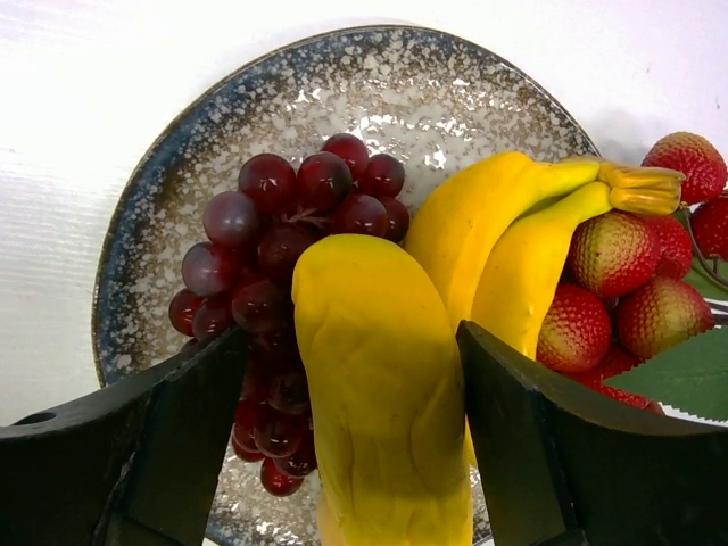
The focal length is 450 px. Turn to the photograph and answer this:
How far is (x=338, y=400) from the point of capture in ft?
0.392

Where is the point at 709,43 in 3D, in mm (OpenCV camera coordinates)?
(202, -137, 263)

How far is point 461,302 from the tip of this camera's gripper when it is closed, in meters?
0.038

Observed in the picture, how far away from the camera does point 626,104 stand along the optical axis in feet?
0.829

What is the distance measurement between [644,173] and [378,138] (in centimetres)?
11.1

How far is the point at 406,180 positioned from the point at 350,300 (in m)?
0.115

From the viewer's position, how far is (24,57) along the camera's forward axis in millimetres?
175

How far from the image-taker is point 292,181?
170 millimetres

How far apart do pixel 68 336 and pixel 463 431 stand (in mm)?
174

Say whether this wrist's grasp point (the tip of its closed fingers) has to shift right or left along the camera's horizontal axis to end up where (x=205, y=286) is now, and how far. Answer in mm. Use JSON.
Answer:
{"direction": "left", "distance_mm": 52}

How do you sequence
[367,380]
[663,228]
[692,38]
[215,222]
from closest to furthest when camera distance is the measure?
[367,380]
[215,222]
[663,228]
[692,38]

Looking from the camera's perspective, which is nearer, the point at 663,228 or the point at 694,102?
the point at 663,228

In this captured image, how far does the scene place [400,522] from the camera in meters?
0.122

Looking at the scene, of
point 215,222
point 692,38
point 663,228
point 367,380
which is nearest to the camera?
point 367,380

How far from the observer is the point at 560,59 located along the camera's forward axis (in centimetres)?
23.7

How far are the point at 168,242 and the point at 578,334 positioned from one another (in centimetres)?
17.4

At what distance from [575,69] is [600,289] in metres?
0.131

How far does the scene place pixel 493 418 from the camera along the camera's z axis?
0.362 ft

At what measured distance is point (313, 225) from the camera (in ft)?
0.563

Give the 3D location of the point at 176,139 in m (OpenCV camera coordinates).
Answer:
(-0.075, -0.054, 0.177)

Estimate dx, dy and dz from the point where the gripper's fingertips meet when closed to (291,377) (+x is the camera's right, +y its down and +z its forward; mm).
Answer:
(-22, 17, 13)

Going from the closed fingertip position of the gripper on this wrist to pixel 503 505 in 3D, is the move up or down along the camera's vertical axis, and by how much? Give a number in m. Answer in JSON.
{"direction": "down", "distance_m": 0.034}

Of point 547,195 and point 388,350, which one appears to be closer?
point 388,350

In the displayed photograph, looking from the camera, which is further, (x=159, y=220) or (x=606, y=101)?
(x=606, y=101)

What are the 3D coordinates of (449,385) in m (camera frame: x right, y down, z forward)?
(0.023, 0.030, 0.126)

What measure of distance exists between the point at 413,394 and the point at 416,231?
0.066 m

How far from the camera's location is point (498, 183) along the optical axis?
156 millimetres
